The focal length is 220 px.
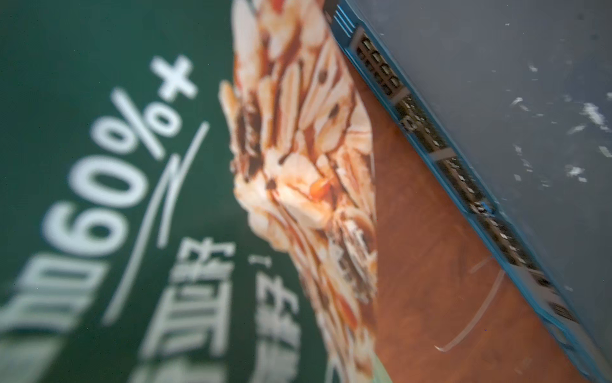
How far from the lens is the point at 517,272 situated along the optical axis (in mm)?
235

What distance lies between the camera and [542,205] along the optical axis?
0.676 feet

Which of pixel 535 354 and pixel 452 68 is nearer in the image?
pixel 452 68

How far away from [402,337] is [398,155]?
0.573ft

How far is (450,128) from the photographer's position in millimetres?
199

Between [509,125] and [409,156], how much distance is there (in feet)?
0.28

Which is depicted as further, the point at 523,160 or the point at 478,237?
the point at 478,237

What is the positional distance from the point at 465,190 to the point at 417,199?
1.65 inches

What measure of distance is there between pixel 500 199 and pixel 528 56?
5.19 inches

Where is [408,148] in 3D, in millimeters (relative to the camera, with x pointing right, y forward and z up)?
(111, 240, 44)

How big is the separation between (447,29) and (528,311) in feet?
0.94

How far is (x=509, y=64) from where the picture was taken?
0.21 m

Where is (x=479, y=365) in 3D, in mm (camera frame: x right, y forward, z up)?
(180, 237, -168)

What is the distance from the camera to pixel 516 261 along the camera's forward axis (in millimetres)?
226

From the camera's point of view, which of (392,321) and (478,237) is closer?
(392,321)

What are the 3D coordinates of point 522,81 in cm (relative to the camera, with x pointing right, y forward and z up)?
(20.2, 21.2, 9.5)

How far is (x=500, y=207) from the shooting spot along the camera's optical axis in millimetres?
202

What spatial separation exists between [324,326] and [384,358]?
209 millimetres

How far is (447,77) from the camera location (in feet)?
0.66

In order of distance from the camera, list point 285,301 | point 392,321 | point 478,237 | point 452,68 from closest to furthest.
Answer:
1. point 285,301
2. point 452,68
3. point 392,321
4. point 478,237

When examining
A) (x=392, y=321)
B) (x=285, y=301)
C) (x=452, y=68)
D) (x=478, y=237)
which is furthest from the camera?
(x=478, y=237)

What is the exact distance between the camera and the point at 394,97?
0.707 ft

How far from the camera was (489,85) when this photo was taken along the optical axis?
8.13 inches
